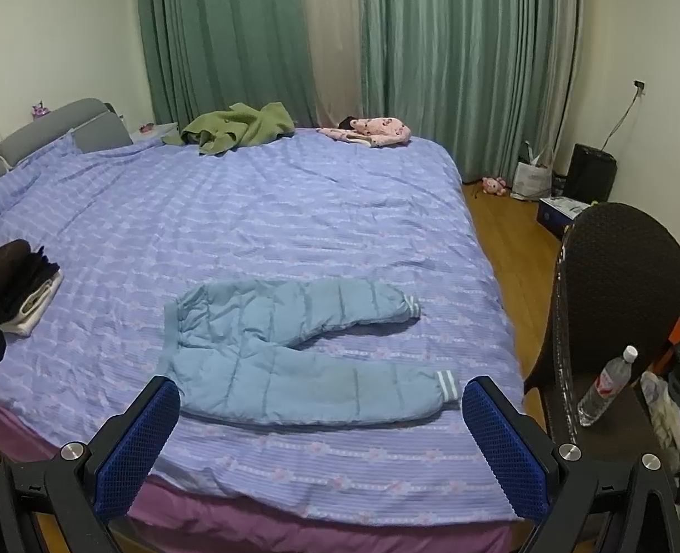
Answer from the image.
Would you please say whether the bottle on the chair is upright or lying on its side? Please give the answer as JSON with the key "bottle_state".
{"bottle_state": "upright"}

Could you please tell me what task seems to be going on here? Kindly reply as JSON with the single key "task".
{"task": "folding or handling a pair of trousers on a bed"}

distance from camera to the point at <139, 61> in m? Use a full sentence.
Seen from the camera, the point at <139, 61> lies at a depth of 2.1 m.

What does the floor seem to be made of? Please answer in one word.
Wood

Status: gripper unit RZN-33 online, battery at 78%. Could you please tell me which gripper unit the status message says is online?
The gripper unit reported online is RZN-33.

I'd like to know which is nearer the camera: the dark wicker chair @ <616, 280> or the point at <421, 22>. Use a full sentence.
From the camera's viewpoint, the closer of the dark wicker chair @ <616, 280> and the point at <421, 22> is the dark wicker chair @ <616, 280>.

